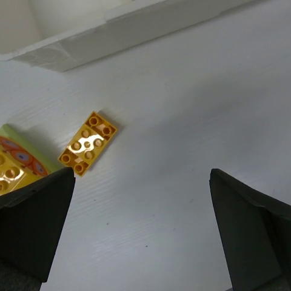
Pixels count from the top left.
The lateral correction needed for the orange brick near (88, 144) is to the left.
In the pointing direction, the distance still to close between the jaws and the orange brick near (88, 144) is 74 millimetres.
